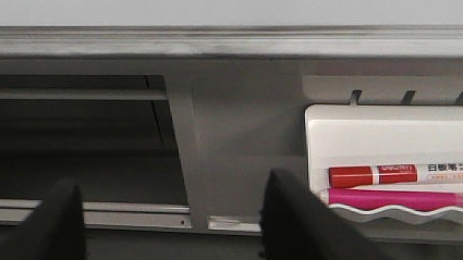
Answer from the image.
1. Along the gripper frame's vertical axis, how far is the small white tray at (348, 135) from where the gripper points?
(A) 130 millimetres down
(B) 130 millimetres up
(A) 130 millimetres down
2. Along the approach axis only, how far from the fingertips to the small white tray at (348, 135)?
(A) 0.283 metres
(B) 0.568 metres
(A) 0.283 metres
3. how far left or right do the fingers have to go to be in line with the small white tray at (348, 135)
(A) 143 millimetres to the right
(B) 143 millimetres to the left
(A) 143 millimetres to the right
